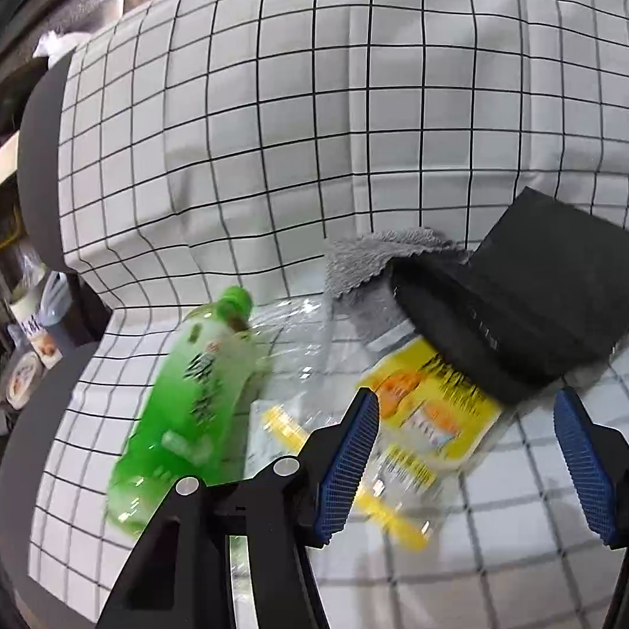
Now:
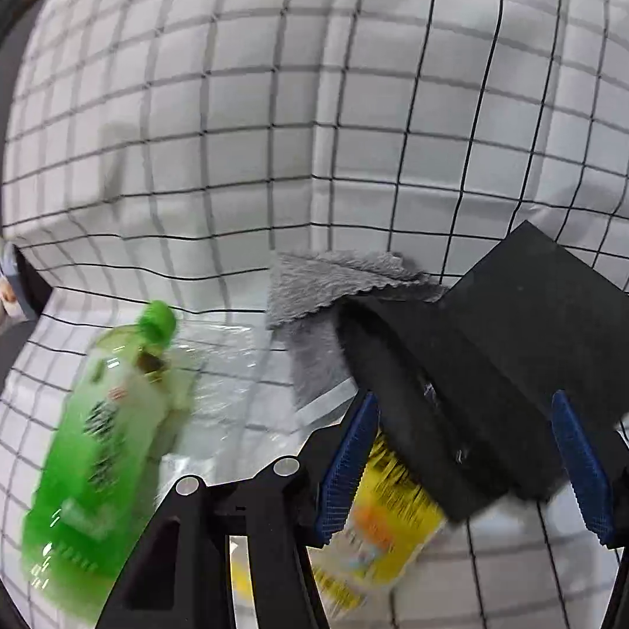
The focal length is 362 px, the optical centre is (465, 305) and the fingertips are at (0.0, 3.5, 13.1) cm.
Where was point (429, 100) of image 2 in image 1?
[435, 103]
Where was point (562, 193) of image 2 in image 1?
[551, 160]
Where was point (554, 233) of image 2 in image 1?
[552, 193]
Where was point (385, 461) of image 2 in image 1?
[444, 371]
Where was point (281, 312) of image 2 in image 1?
[340, 285]
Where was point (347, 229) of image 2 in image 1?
[384, 213]
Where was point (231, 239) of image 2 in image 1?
[290, 232]
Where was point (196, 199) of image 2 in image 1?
[258, 202]
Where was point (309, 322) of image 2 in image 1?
[363, 291]
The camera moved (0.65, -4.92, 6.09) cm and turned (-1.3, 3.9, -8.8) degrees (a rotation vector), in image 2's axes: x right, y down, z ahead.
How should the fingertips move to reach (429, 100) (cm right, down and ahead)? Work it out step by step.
In image 1: (435, 103)
Lens distortion: too large to triangulate
Depth ~ 21.2 cm
Right of the camera ~ -2.4 cm
Down from the camera ~ -13.6 cm
Offset = (right, down, depth) - fingertips = (-2.4, -13.6, 21.2) - (0.0, 3.5, 13.1) = (-2.4, -17.1, 8.1) cm
Is that point where the fingertips would close? no
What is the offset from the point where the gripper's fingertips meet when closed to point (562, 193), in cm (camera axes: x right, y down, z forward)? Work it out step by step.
In image 1: (551, 160)
Lens distortion: too large to triangulate
Depth ~ 27.5 cm
Right of the camera ~ 7.8 cm
Down from the camera ~ -9.1 cm
Offset = (right, down, depth) - fingertips = (7.8, -9.1, 27.5) - (0.0, 3.5, 13.1) = (7.8, -12.6, 14.4) cm
Is that point where the fingertips would close? no
